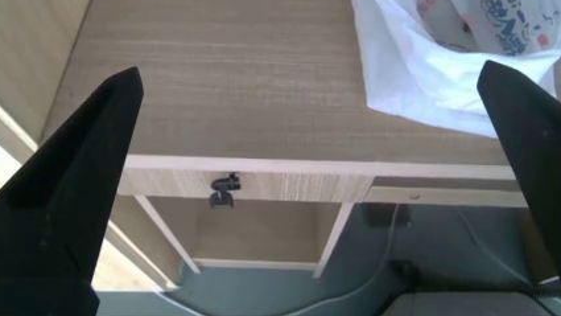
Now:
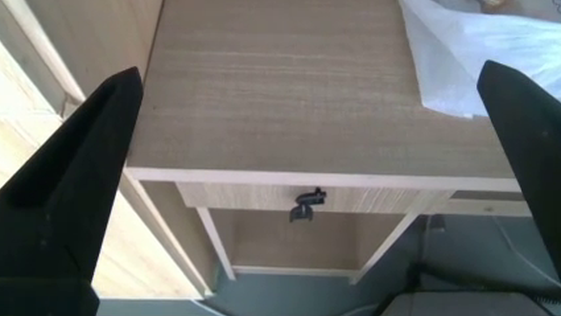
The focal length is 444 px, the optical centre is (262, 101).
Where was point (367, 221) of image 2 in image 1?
[322, 213]
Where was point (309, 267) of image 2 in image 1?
[270, 260]
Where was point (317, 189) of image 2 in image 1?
[231, 174]
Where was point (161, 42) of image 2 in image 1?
[87, 32]
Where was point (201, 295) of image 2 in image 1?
[161, 287]
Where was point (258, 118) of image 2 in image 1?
[172, 104]
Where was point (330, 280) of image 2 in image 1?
[294, 274]
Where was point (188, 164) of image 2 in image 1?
hidden
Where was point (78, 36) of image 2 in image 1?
out of view
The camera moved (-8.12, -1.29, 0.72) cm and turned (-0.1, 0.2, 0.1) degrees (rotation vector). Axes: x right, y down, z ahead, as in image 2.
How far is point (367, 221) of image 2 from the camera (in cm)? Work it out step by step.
Match in image 1: (322, 213)
Lens distortion: small
Without the rotation = (322, 213) rotated by (0.1, -0.2, -0.1) degrees = (321, 212)
Disparity in x = 321 - 367 = -46 px
Pixels from centre = 321 - 262 = 59 px
Depth = (focal length * move right - pixels from centre * move ahead) / disparity = (444 * (-8.12) - 59 * 0.72) / (-46) = (-3605.28 - 42.48) / (-46) = -3647.76 / (-46) = 79.3 cm
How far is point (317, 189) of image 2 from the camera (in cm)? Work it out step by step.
Match in image 1: (231, 174)
Lens distortion: small
Without the rotation = (231, 174) rotated by (0.1, -0.2, -0.1) degrees = (230, 173)
Disparity in x = 230 - 317 = -87 px
Pixels from centre = 230 - 262 = -32 px
Depth = (focal length * move right - pixels from centre * move ahead) / disparity = (444 * (-8.12) - (-32) * 0.72) / (-87) = (-3605.28 - (-23.04)) / (-87) = -3582.24 / (-87) = 41.2 cm
